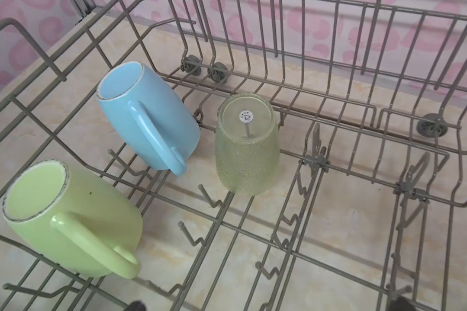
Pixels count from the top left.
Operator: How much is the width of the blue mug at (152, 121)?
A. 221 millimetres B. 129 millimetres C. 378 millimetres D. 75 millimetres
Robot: D.
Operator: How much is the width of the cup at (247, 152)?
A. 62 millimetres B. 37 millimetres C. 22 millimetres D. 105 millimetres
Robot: A.
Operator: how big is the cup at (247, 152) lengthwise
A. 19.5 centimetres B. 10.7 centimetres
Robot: B.
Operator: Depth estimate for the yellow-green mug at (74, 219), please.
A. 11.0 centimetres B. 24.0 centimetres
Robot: B.
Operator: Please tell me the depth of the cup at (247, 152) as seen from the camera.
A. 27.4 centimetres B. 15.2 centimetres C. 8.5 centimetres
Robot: A.
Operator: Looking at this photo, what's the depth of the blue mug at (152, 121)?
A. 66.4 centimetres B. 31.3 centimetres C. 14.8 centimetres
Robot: B.
